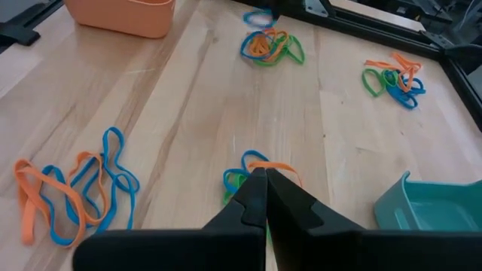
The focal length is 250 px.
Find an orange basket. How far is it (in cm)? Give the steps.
Location: (136, 17)
Edge pixels: (74, 19), (172, 19)
Apparent size = 172 - 74 = 98 px
Real size: about 13.2 cm
Distance from the camera = focal length * real size / apparent size = 250 * 13.2 / 98 = 33.7 cm
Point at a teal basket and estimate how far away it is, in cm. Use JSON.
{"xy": [420, 205], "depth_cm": 29.4}
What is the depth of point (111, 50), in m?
0.338
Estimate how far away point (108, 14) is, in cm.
32.5
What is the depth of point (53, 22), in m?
0.346
